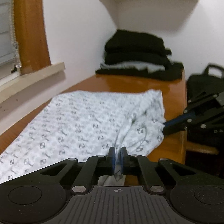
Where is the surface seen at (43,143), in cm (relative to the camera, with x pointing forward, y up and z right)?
(20.1, -5.3, -11.7)

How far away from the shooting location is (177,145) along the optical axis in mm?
199

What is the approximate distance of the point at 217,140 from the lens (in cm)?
45.7

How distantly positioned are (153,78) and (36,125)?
45.3cm

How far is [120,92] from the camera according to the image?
424 millimetres

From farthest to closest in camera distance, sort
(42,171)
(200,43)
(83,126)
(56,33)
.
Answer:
(200,43) → (56,33) → (83,126) → (42,171)

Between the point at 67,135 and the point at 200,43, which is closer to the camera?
the point at 67,135

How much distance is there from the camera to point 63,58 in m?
0.455

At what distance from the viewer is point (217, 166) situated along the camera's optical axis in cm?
49.0

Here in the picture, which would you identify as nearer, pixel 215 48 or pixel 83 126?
pixel 83 126

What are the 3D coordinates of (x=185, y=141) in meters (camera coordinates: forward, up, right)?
(0.211, -0.052, 0.135)

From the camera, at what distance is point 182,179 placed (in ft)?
0.191

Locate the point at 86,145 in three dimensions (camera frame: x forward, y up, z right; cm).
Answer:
(19.9, -5.2, -4.0)

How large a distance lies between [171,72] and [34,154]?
549 millimetres

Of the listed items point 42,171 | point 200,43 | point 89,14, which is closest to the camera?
point 42,171

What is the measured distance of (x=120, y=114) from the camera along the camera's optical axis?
0.265 metres

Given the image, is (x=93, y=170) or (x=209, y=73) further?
(x=209, y=73)

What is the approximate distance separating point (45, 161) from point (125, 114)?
6.71 inches

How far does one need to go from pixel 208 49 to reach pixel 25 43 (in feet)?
2.969

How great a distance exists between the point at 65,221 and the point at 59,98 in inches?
13.16

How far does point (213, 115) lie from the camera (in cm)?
13.7

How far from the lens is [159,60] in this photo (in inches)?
20.61

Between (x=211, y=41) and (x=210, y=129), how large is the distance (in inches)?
30.18
